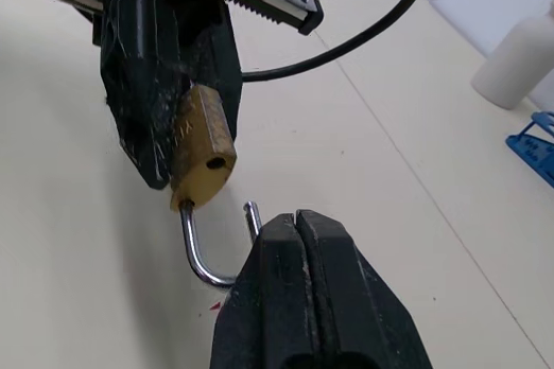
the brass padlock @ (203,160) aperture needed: 15 millimeters
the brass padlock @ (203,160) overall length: 30 millimeters
